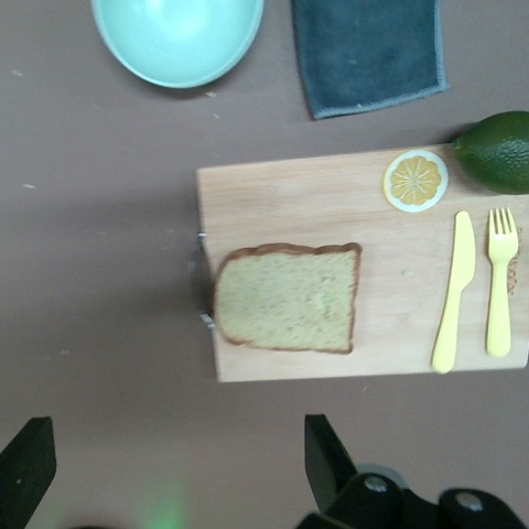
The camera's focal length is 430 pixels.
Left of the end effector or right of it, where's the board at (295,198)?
right
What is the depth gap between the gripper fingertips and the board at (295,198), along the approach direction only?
26.7 centimetres
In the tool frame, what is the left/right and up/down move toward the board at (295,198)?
right by 9.9 centimetres / up by 9.6 centimetres
